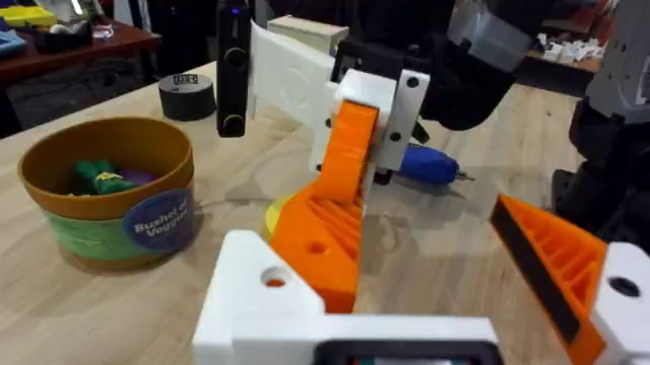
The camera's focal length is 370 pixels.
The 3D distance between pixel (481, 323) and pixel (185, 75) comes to sixty-three centimetres.
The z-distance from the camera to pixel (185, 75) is sixty-two centimetres.
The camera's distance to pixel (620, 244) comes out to sixteen centimetres.
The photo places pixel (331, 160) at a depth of eighteen centimetres.
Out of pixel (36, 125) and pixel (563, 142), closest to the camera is pixel (563, 142).
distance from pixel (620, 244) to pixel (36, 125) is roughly two hundred eighty-five centimetres
